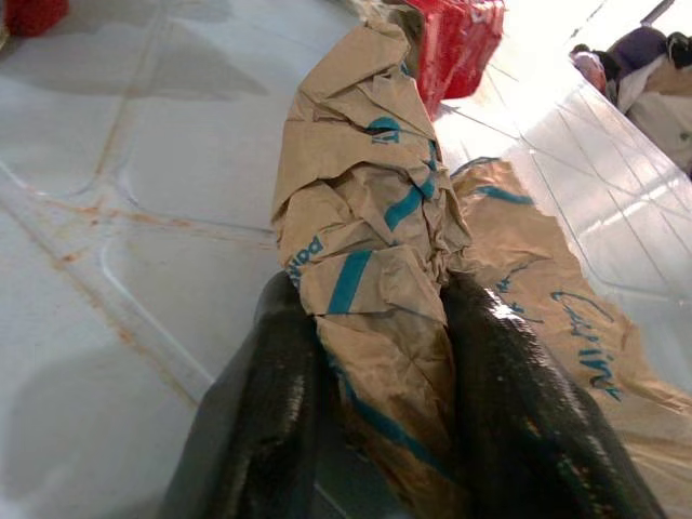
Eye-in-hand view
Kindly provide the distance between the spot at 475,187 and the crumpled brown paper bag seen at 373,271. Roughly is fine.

~7 cm

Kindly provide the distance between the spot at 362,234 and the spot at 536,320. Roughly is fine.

~6 cm

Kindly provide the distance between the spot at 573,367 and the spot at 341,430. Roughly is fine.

~6 cm

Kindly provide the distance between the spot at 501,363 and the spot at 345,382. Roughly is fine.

~2 cm

